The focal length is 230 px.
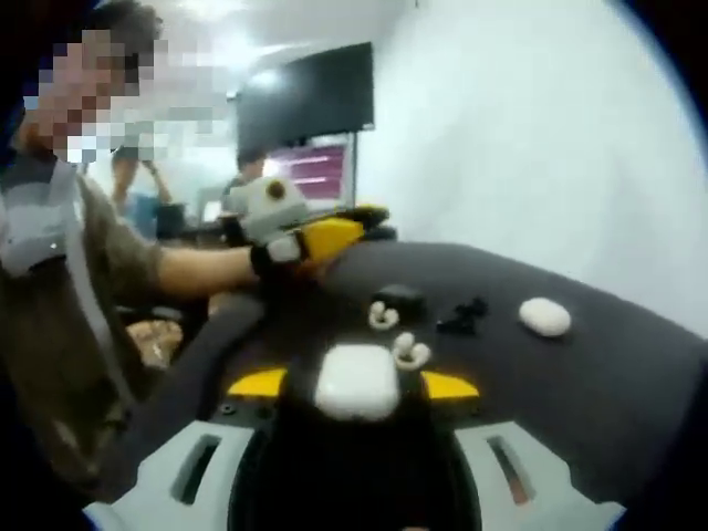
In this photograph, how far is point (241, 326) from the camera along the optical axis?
19.9 centimetres

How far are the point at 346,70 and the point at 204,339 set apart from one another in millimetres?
862

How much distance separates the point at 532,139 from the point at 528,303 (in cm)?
54.6

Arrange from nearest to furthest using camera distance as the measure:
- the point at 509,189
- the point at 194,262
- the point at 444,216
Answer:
the point at 194,262 < the point at 509,189 < the point at 444,216

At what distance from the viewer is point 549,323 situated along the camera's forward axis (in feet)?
0.53

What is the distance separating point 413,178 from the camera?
47.21 inches

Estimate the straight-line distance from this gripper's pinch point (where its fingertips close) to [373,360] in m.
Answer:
0.008

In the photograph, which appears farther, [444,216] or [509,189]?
[444,216]

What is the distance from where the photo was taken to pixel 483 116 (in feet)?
1.96

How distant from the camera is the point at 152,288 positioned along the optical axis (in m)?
0.27

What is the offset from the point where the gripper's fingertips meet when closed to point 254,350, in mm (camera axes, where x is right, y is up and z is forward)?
(-89, -10, 37)

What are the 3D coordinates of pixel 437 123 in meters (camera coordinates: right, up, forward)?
(0.381, 0.654, 0.880)

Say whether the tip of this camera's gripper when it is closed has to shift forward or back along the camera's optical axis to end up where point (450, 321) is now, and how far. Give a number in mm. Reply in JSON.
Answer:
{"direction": "forward", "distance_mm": 80}

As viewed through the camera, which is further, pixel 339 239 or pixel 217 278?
pixel 217 278

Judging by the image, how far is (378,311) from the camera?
21.7 cm

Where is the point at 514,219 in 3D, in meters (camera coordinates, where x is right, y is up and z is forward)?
(0.476, 0.140, 0.568)

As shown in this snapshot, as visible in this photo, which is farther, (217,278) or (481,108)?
(481,108)

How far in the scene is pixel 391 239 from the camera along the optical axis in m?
1.50

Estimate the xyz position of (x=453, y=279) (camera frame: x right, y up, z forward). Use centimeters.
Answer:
(16.6, -2.1, 37.0)

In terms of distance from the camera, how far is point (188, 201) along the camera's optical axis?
7.045 feet

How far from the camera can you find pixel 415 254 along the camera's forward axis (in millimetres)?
576

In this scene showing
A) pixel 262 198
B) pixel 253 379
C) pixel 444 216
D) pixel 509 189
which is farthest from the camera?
pixel 444 216

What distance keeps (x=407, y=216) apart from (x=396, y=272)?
1.00 m

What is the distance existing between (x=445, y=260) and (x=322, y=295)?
350mm

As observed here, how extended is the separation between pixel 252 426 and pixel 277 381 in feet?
0.12

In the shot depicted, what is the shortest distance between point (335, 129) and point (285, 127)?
0.729 feet

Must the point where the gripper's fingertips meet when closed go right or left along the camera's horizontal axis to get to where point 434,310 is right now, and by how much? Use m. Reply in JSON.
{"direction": "right", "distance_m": 0.078}
